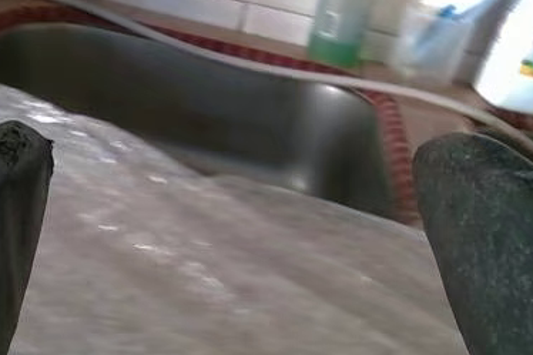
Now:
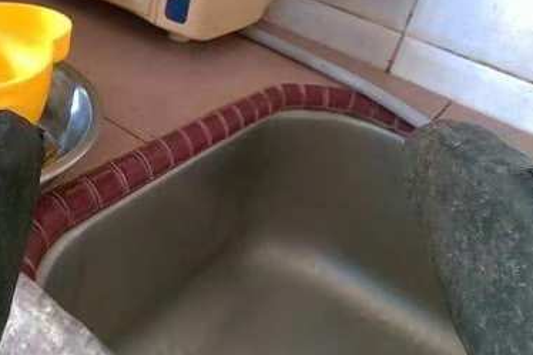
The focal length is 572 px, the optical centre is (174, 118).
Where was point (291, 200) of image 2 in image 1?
[45, 84]
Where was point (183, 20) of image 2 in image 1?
out of view
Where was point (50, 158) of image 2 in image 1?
out of view
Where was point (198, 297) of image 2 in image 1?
out of view
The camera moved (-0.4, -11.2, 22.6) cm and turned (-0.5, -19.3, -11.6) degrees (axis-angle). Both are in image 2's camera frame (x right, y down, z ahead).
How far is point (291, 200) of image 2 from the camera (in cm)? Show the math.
Match in image 1: (45, 84)
Lens distortion: small
Without the rotation = (45, 84) rotated by (0.5, 19.3, 11.6) degrees = (249, 74)
Parallax in y = 74 − 200 = -126 px
Pixels from centre = 74 − 118 = -44 px
Depth = (focal length × move down − pixels from centre × move ahead) / parallax = (572 × (-11.2) − (-44) × 22.6) / (-126) = (-6406.4 − (-994.4)) / (-126) = -5412 / (-126) = 43.0 cm
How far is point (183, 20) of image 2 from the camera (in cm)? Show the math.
Match in image 1: out of view, so can't triangulate
Depth ≈ 40.0 cm
